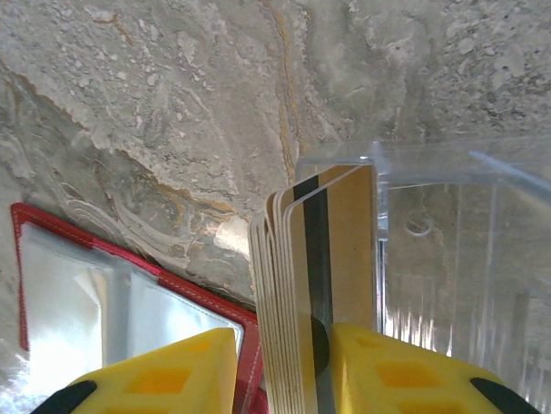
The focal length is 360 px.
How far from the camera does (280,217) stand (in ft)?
0.246

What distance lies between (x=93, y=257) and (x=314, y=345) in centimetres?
13.2

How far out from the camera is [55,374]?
0.212m

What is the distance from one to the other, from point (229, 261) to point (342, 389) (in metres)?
0.084

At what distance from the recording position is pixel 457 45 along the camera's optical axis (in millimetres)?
98

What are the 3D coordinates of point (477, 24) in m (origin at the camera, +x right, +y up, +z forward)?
(0.054, 0.049, 0.094)

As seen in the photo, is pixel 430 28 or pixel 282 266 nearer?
pixel 282 266

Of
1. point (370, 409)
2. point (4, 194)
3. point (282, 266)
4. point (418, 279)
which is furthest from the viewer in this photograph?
point (4, 194)

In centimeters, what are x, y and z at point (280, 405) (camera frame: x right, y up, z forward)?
(0.1, -4.8, 8.6)

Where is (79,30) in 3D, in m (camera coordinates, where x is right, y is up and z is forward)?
(-0.082, 0.074, 0.148)

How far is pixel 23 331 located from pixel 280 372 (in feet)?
0.748

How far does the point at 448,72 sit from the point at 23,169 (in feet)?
0.677

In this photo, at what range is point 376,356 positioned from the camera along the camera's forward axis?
72 mm

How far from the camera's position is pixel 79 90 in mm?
158

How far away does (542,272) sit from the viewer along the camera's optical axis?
0.345 ft

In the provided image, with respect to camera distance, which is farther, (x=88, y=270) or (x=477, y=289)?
(x=88, y=270)

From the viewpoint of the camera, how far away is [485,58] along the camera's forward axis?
0.096m

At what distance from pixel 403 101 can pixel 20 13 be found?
0.170m

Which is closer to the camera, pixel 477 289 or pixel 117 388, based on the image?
pixel 117 388

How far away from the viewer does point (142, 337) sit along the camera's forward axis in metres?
0.180

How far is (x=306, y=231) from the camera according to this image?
0.262 feet

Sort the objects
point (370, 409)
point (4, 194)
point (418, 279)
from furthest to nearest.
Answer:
point (4, 194) > point (418, 279) > point (370, 409)

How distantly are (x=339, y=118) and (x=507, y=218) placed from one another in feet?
0.196
